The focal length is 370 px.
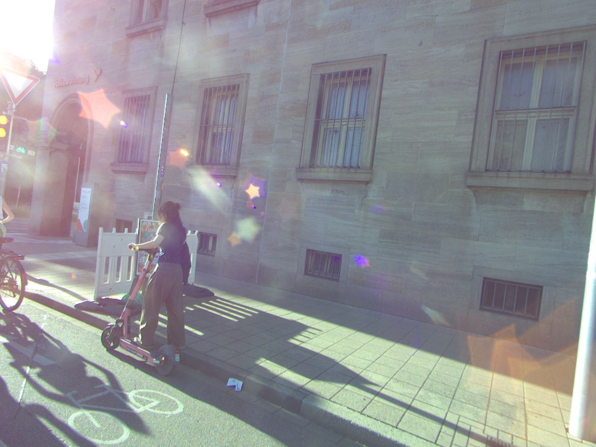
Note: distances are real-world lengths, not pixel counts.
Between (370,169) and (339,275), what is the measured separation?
7.03ft

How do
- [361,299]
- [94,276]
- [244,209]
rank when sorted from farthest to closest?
[244,209] > [94,276] > [361,299]

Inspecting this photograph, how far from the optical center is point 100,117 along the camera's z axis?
11985 mm

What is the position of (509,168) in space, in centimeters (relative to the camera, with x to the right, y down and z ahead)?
(357, -88, 630)

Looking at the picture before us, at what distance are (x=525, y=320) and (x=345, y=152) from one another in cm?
419

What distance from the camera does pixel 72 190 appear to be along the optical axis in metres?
14.4

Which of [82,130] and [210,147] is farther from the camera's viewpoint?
[82,130]

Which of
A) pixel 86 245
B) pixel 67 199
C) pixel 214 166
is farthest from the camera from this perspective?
pixel 67 199

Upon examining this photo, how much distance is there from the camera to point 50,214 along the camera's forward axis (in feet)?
44.7

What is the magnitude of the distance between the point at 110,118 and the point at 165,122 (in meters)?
7.18

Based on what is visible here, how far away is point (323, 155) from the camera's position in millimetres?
8130

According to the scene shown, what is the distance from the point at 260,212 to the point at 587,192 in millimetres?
5901

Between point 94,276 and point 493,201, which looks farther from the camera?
point 94,276

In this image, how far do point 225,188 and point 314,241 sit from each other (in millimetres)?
2794

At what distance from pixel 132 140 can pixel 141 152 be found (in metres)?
0.65

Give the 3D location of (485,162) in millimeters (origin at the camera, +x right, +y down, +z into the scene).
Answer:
(3106, -977, 6191)

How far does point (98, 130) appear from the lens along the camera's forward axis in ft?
39.2

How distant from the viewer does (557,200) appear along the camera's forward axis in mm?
5691

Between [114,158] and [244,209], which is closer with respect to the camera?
[244,209]

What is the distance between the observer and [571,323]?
5.49 metres

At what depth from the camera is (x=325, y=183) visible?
7684 millimetres

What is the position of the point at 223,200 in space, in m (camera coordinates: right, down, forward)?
(-1.84, -0.55, 9.01)

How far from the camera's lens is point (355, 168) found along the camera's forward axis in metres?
7.48
